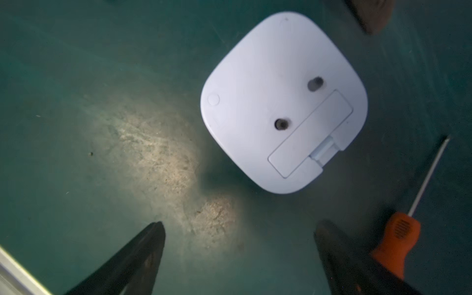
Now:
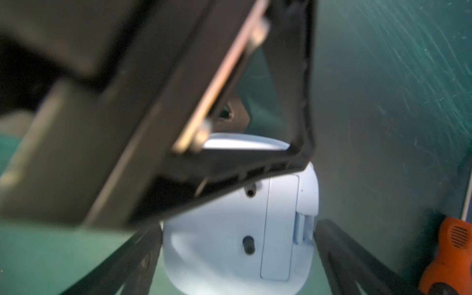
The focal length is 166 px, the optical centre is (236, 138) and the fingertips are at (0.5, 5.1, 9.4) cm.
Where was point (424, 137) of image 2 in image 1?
[391, 135]
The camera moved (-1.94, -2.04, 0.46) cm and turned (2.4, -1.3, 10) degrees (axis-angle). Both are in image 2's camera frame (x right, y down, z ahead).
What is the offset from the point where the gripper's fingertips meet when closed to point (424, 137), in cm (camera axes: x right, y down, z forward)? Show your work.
Match in image 1: (391, 135)
Lens distortion: small
With the camera's turn undone = (391, 135) rotated by (-2.4, 1.3, -10) degrees = (395, 114)
Parallax in x = 395 - 424 = -29 px
Pixels from centre = 395 - 236 = 159 px
Depth = (focal length * move right - pixels from centre * move ahead) / parallax = (166 * (-1.94) - 159 * 0.46) / (-29) = (-322.04 - 73.14) / (-29) = -395.18 / (-29) = 13.6 cm
Right of the camera = (x - centre x) * depth / focal length = (424 - 236) * 13.6 / 166 = 15.4 cm
Down from the camera = (y - centre y) * depth / focal length = (137 - 138) * 13.6 / 166 = -0.1 cm
Offset = (right, down, depth) - fingertips = (15.4, -0.1, 13.6) - (0.5, 5.1, 9.4) = (14.9, -5.2, 4.2) cm
Would closing now pinch that exact spot? no
